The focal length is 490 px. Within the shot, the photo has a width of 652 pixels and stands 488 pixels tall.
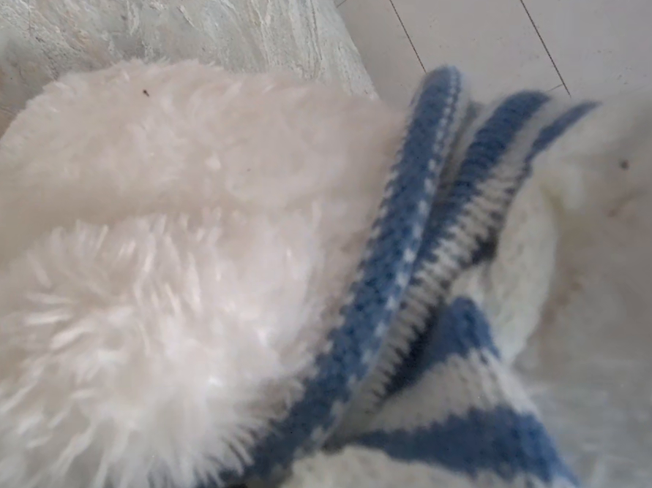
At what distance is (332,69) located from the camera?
62.9 cm

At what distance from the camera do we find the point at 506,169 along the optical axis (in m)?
0.108

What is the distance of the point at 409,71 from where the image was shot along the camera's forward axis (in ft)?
2.507

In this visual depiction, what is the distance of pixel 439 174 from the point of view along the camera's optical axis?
0.105m

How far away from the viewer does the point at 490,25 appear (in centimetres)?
71.4

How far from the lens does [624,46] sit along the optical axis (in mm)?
677

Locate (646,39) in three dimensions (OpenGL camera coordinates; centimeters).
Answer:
(32.2, 20.9, -66.8)

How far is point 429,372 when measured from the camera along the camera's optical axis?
0.314 ft

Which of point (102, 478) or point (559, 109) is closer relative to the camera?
point (102, 478)

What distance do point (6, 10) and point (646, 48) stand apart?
0.665 metres

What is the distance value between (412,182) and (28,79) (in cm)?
26.6

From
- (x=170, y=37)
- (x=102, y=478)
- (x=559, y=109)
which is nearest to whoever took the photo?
(x=102, y=478)

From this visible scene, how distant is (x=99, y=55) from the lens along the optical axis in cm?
31.7

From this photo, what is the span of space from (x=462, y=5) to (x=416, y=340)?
0.704m

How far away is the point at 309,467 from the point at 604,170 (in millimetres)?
72

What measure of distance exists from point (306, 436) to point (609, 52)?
707 mm

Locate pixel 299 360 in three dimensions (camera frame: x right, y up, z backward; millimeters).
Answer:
(-5, -19, -90)

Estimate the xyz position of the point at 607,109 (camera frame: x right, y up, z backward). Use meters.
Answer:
(0.050, 0.024, -0.116)

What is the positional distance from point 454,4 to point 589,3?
0.447 feet

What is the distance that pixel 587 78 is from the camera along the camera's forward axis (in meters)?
0.698

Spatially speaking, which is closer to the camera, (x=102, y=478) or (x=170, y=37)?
(x=102, y=478)

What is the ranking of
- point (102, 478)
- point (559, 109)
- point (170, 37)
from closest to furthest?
point (102, 478)
point (559, 109)
point (170, 37)
